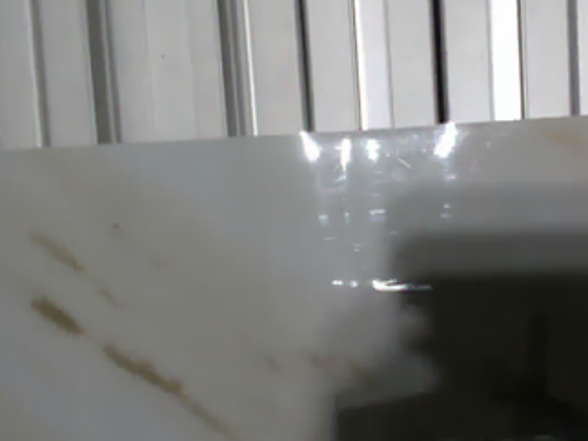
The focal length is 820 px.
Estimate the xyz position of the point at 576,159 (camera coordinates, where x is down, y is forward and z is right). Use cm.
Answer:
(-2.1, 27.3, 9.6)

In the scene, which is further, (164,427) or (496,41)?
(164,427)

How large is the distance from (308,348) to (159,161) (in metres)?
0.083

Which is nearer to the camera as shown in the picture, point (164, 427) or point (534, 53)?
point (534, 53)

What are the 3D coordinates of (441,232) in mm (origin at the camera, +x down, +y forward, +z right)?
(4, 281, 51)

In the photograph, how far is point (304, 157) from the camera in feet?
0.939

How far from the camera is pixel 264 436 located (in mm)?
293

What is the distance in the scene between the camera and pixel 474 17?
27.6 centimetres

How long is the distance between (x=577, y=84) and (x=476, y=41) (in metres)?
0.038

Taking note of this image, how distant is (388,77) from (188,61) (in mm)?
69

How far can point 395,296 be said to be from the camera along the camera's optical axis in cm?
28.4

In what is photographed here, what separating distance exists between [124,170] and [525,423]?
165 mm

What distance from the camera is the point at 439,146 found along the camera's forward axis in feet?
0.916

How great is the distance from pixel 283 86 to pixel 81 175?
0.076 meters

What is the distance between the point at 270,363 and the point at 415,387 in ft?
0.170

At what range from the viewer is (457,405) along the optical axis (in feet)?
0.928

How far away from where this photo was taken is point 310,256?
288 millimetres

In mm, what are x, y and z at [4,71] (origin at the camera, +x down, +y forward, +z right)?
(-51, 300, -98)

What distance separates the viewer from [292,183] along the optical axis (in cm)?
28.7

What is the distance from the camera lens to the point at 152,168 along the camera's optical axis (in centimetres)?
29.4
